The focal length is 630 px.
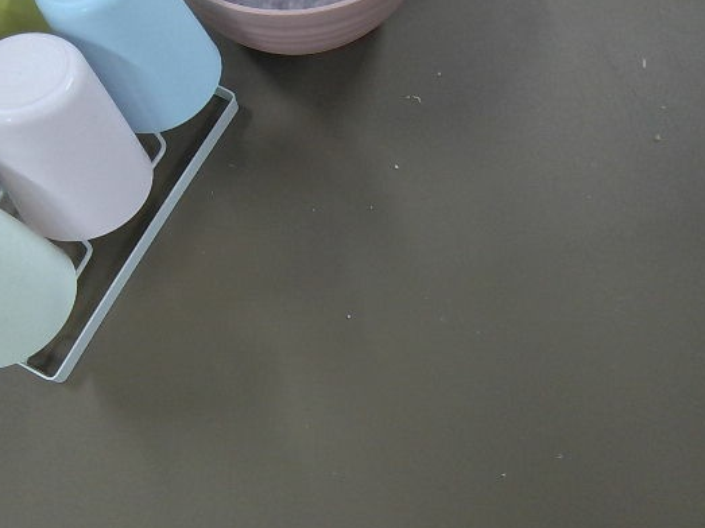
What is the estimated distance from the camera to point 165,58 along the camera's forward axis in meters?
0.317

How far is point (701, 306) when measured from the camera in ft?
1.337

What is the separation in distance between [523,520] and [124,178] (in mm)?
295

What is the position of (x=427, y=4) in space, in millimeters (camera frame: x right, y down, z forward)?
(56, -193, 476)

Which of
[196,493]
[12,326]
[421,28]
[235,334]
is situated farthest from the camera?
[421,28]

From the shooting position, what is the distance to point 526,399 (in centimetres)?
38.9

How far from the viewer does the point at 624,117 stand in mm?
447

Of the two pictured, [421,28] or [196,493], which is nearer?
[196,493]

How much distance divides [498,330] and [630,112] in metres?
0.185

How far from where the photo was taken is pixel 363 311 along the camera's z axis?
40.5cm

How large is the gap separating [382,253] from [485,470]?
0.149 meters

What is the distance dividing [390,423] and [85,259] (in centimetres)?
22.6

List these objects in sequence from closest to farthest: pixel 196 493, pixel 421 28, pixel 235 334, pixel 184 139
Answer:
pixel 196 493 → pixel 235 334 → pixel 184 139 → pixel 421 28

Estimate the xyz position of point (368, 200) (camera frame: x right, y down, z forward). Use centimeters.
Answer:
(1.1, -4.3, 42.8)

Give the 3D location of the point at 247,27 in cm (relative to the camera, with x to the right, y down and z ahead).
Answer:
(-6.3, -14.2, 37.8)

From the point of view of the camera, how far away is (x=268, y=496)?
1.215 ft

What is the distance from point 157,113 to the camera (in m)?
0.337

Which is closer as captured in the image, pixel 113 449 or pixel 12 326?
pixel 12 326

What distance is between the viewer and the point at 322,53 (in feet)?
1.519

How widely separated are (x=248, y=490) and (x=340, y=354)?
99 mm

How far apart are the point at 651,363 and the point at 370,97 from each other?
25.6 centimetres

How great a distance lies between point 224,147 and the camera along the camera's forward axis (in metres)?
0.440

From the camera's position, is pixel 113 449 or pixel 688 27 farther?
pixel 688 27
